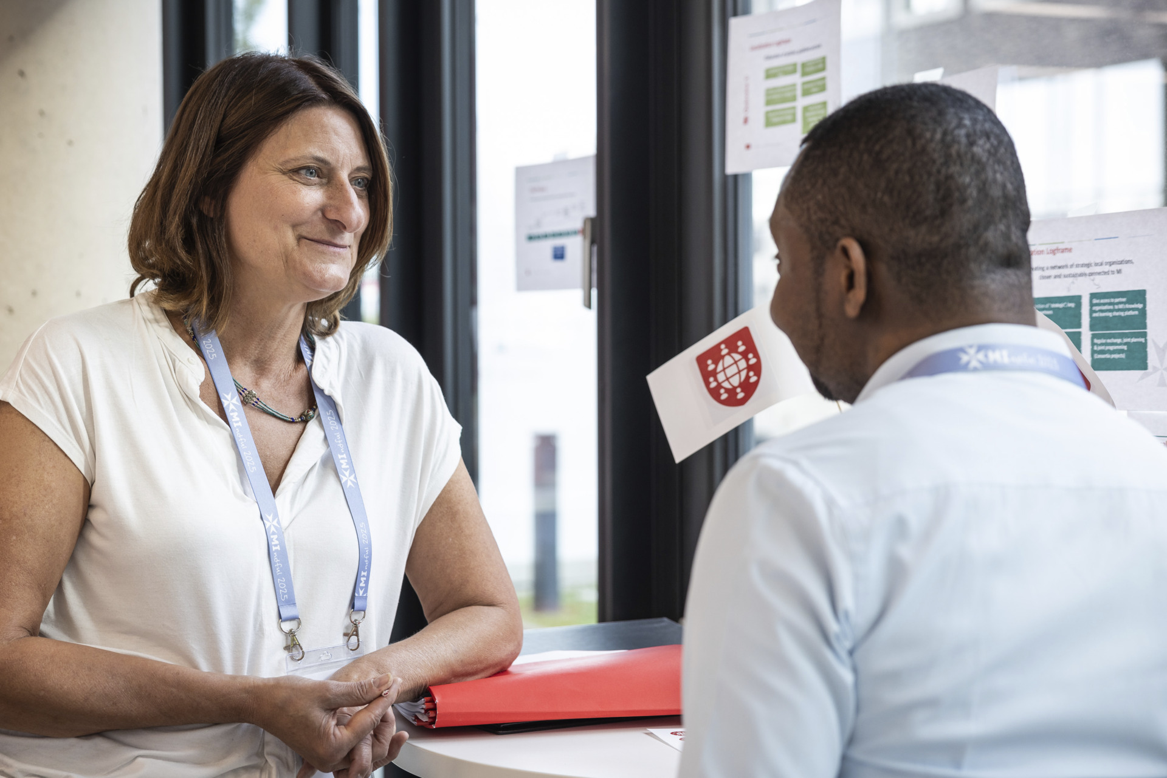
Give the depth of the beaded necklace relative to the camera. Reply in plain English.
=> Relative to the camera, the beaded necklace sits at a depth of 158 centimetres.
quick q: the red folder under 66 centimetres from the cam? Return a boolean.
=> False
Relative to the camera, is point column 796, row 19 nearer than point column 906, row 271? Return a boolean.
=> False
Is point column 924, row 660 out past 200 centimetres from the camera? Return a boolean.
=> False
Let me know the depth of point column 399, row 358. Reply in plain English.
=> In camera coordinates, point column 399, row 358 has a depth of 171 centimetres.
